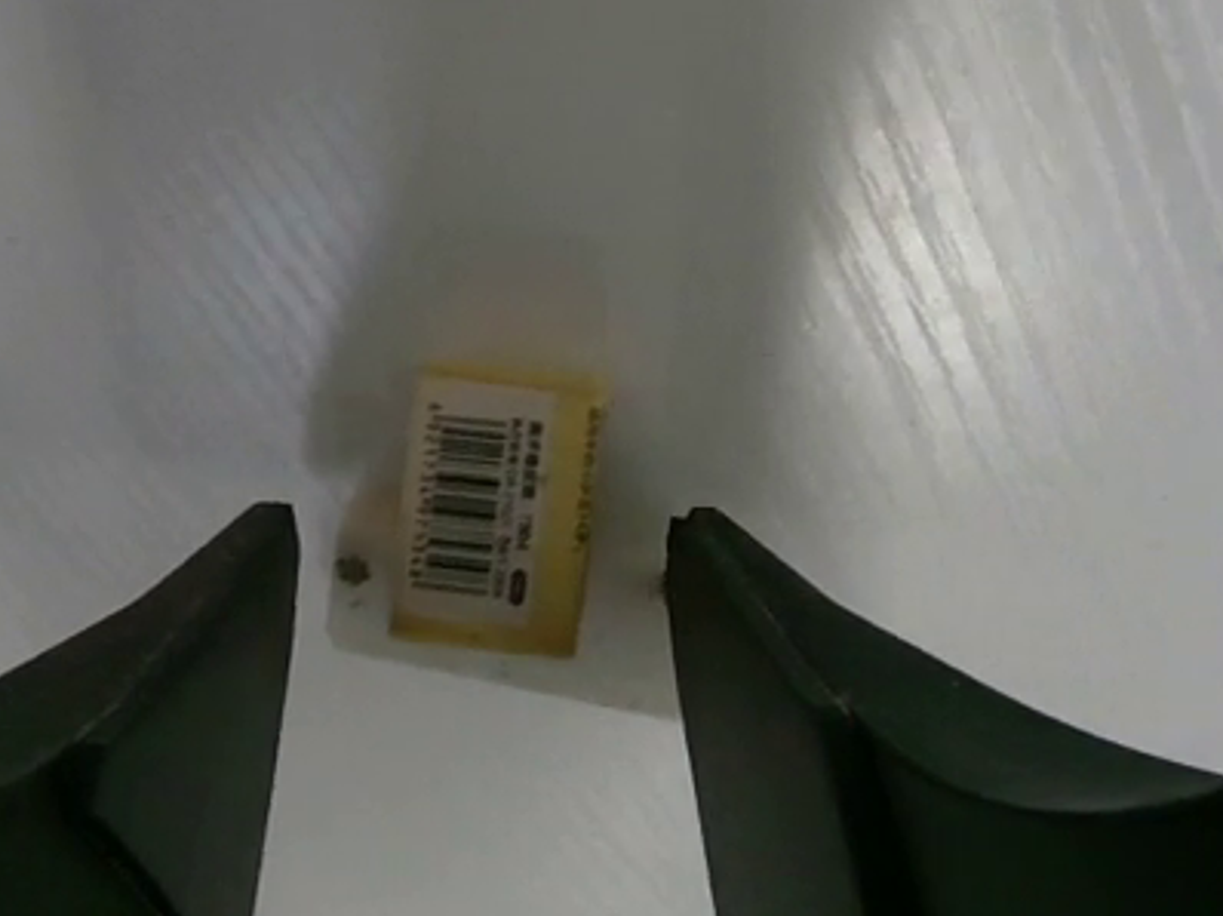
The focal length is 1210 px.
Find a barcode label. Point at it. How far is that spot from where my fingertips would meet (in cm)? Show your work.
Where the fingertips would meet: at (479, 526), depth ≈ 14.9 cm
Barcode label: at (483, 434), depth ≈ 13.7 cm
Forward = object depth - fingertip depth = 13.7 - 14.9 = -1.2 cm
Right of the fingertips ≈ 0.1 cm
Down from the fingertips ≈ -1.2 cm
Total distance = √(forward² + right² + down²) = √((-1.2)² + 0.1² + (-1.2)²) = 1.7 cm
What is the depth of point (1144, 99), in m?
0.13
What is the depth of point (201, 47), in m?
0.14
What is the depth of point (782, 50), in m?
0.13
